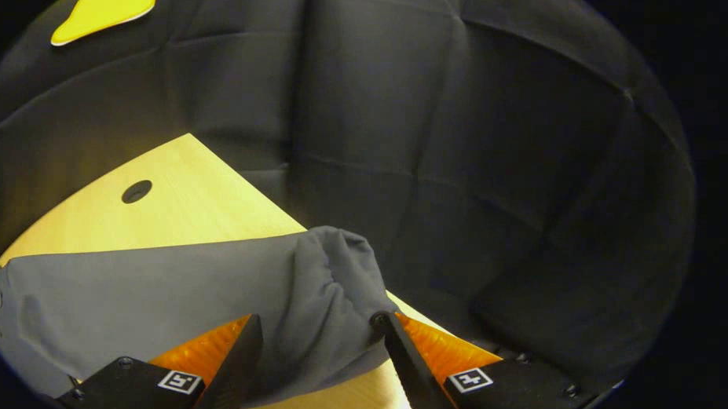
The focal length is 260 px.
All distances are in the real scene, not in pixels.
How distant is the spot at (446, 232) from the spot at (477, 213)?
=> Just about 7.4 centimetres.
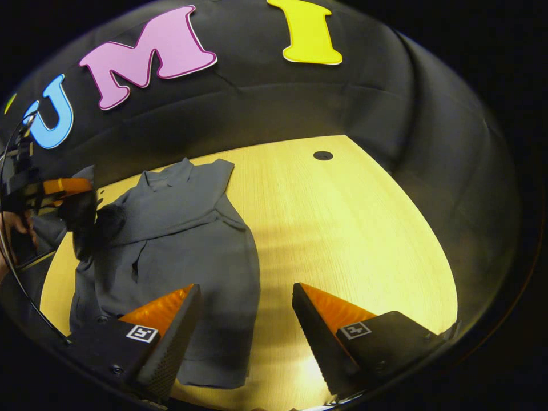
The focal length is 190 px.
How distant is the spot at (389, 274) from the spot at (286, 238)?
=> Just about 17.8 centimetres.
